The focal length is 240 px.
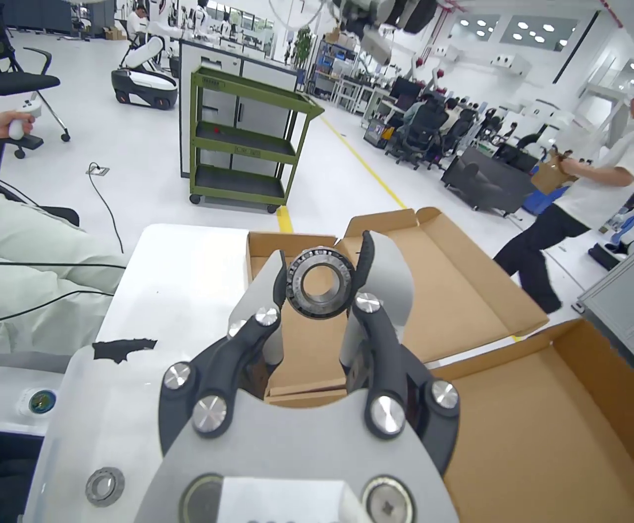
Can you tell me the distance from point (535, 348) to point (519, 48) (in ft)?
24.515

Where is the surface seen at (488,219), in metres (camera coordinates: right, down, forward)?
(2.325, -0.454, 2.956)

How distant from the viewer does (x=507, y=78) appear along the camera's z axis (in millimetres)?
4676

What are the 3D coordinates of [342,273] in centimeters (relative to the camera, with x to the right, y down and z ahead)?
(1.6, 1.0, 11.7)

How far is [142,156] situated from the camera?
1.830 metres

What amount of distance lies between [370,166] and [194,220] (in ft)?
7.724

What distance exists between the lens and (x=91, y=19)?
3729 mm

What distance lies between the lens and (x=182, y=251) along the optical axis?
501 mm

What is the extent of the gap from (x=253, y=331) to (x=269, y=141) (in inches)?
65.17

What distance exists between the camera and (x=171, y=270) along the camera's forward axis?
1.512 ft

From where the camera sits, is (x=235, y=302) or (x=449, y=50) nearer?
(x=235, y=302)

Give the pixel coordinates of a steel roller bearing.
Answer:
(321, 289)

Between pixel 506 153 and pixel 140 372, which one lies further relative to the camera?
pixel 506 153

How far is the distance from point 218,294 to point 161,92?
3.182 m

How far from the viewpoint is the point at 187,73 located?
1337 mm

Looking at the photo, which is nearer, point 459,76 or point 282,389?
point 282,389

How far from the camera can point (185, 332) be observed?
1.253ft

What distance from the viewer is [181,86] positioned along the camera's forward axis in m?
1.383
